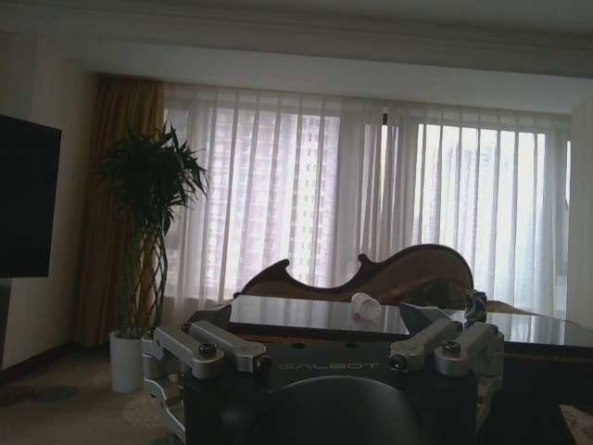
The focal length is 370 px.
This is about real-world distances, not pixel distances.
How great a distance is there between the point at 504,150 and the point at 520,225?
69.4 cm

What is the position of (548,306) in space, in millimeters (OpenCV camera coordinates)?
(2247, 715, 3260)

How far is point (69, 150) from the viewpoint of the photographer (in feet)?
8.955

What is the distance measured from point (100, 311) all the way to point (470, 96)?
3435 mm

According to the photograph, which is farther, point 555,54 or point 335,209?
point 335,209

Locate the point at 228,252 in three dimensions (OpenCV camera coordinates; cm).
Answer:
(-60.8, 22.3, 316.8)

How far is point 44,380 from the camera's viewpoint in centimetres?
241.9

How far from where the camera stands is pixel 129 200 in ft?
7.753

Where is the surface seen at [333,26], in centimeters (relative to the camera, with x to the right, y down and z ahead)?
(22.2, -129.2, 234.7)

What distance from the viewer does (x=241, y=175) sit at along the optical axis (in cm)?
320.2

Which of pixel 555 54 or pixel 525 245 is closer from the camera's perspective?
pixel 555 54

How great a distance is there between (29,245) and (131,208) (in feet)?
1.980

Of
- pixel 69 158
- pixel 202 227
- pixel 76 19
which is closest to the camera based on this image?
pixel 76 19

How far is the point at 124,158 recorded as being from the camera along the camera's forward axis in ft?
7.662

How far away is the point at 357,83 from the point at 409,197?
1095mm

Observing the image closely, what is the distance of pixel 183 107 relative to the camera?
3.220 metres

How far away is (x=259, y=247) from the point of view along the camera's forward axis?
3179 mm

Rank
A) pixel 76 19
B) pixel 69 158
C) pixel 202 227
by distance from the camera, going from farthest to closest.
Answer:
pixel 202 227
pixel 69 158
pixel 76 19

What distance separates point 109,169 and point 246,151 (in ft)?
3.956

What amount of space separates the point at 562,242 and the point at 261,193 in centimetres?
274.7

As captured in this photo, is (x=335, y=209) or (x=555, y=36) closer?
(x=555, y=36)

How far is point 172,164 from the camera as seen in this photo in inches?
91.34

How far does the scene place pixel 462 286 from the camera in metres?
2.325
